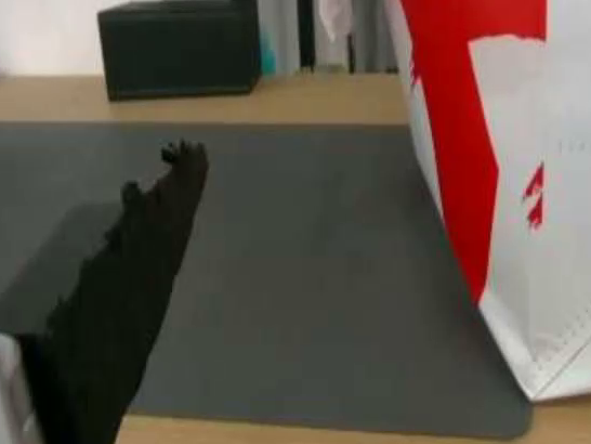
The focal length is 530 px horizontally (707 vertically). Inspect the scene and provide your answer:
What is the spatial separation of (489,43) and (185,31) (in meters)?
0.590

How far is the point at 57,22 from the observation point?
0.954 metres

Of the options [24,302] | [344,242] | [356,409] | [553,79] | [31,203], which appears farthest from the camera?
[31,203]

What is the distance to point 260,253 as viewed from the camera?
1.319 ft

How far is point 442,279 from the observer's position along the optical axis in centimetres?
35.1

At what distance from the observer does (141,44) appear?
0.761 meters

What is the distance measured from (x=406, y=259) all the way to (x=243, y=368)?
13.3cm

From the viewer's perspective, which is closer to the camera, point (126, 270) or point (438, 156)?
point (126, 270)

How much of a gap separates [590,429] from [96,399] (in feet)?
0.782

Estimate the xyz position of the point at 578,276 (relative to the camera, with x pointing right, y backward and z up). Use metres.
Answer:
(0.133, -0.232, -0.020)

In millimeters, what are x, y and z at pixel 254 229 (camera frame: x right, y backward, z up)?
(-31, -433, -3)

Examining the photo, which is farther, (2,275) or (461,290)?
(2,275)

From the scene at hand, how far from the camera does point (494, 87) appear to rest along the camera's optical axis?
23.3cm

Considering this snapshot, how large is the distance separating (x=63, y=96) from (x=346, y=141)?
1.587 ft

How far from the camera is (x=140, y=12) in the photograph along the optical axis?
75.5 cm

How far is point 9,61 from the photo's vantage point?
39.23 inches

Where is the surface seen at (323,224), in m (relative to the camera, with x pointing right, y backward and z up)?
(0.023, -0.429, -0.001)

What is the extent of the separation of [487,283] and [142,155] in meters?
0.424

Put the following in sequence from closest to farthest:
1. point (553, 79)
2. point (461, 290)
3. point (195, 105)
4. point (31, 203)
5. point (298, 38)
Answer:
point (553, 79) → point (461, 290) → point (31, 203) → point (195, 105) → point (298, 38)

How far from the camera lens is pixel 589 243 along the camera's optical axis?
0.227m

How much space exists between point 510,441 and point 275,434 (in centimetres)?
11.3

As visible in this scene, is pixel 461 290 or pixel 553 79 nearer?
pixel 553 79

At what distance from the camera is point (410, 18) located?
27.6 centimetres
